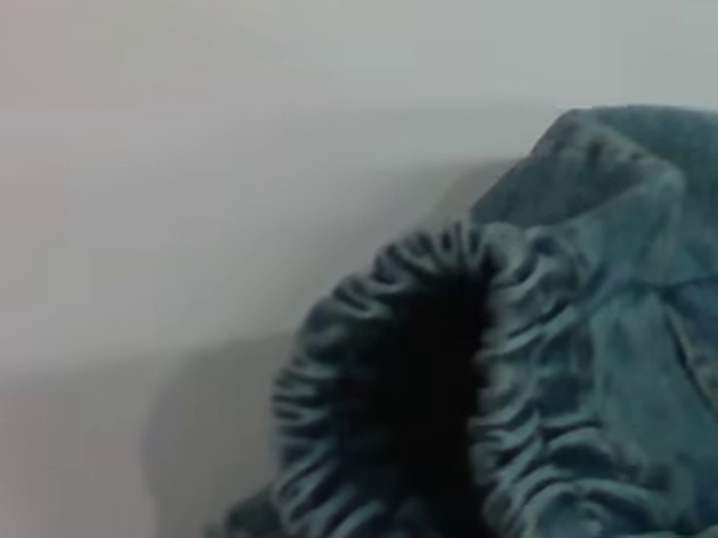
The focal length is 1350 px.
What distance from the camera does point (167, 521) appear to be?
0.24 metres

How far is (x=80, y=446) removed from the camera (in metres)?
0.25

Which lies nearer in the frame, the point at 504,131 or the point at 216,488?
the point at 216,488

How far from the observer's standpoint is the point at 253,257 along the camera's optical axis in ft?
0.95

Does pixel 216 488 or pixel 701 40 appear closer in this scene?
pixel 216 488

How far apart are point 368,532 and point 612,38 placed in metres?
0.24

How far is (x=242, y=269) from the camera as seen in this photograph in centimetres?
28.7

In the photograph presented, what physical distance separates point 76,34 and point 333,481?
0.458ft

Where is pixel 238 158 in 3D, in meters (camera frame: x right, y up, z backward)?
(-0.027, 0.025, -0.309)

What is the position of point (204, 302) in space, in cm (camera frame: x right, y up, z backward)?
(-3.1, -0.7, -27.7)

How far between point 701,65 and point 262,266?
20.7 centimetres

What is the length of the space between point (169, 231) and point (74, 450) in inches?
2.28

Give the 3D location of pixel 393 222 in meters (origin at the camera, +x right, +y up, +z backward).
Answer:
(0.008, 0.011, -0.317)

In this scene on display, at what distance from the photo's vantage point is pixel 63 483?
0.785 ft

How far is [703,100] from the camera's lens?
1.382 feet

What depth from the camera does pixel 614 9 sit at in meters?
0.43

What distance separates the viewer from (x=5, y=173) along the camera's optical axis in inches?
10.94

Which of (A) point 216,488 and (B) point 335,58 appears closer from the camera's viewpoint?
(A) point 216,488

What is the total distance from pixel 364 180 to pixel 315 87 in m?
0.03

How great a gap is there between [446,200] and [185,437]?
10.4cm

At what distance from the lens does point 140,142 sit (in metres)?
0.30
